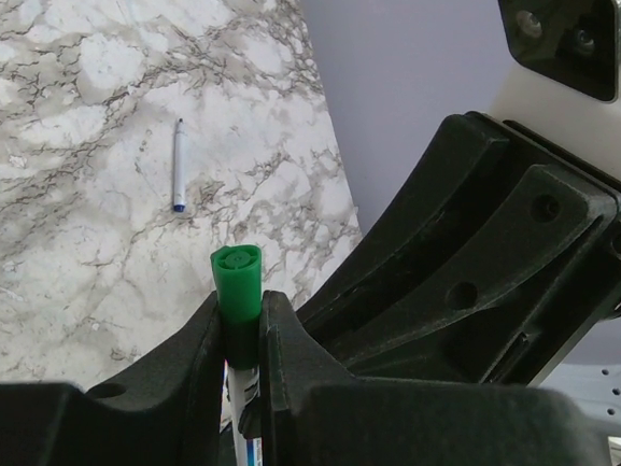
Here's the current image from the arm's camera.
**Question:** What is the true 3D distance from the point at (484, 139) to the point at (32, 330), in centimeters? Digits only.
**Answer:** 27.9

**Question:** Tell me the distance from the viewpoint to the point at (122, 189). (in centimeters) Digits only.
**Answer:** 35.6

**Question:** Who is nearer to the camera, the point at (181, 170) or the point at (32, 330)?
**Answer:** point at (32, 330)

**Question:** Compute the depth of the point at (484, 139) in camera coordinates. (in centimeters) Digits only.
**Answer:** 15.0

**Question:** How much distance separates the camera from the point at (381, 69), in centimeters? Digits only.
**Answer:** 69.3

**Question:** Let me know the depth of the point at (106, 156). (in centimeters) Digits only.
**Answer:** 34.6

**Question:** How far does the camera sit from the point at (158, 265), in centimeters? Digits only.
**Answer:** 37.9

